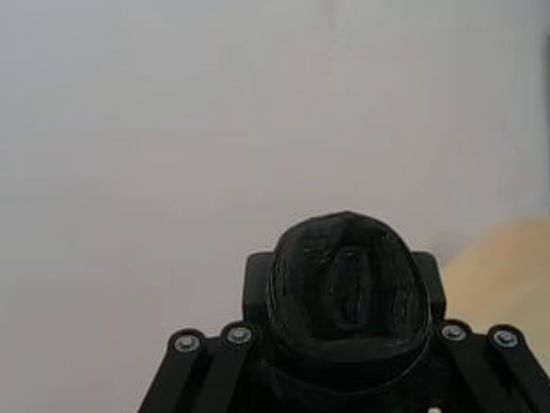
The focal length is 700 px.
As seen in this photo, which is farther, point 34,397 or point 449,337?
point 34,397

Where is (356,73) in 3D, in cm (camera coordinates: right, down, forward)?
(6.8, -10.9, 57.6)

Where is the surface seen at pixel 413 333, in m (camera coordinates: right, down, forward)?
(0.030, 0.027, 0.148)

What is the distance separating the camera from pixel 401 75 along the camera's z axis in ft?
2.05

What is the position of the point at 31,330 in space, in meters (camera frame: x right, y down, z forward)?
(-0.131, 0.067, 0.389)

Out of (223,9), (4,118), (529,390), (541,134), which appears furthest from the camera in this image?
(541,134)

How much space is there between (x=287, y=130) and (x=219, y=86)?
74mm

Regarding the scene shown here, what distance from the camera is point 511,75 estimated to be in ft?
2.56

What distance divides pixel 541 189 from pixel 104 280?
65.0cm

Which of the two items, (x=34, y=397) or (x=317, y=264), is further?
(x=34, y=397)

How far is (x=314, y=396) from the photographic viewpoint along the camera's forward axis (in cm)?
14.7

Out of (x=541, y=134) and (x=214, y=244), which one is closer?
(x=214, y=244)

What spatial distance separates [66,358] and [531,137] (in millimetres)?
638

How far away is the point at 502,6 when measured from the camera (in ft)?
2.44

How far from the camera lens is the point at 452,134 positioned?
0.70m

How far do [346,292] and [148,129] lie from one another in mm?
298

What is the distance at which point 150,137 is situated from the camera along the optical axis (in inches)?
17.11

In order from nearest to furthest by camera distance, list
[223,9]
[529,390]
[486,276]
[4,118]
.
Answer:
[529,390], [4,118], [223,9], [486,276]

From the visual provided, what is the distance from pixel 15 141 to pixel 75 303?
3.85 inches

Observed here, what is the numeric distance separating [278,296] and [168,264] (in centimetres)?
30.9

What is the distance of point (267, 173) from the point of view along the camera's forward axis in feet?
1.69

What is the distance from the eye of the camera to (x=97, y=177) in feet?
1.34

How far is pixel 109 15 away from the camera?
0.40m
